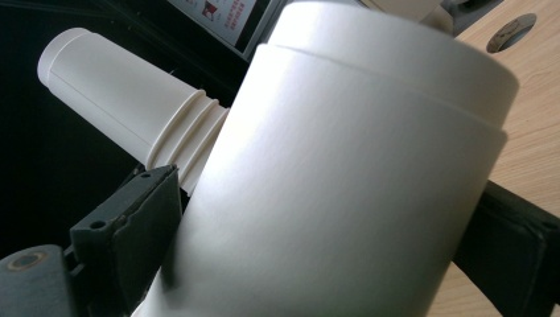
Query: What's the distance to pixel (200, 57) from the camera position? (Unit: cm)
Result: 170.3 centimeters
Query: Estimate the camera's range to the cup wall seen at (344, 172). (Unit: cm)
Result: 5.8 centimeters
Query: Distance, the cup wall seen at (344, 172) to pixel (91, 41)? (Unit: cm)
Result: 25.6 centimeters
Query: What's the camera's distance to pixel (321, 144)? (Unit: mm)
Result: 58 millimeters
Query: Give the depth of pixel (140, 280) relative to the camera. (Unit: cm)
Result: 6.8 centimeters
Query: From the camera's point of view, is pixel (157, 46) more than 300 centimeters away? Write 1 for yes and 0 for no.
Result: 0
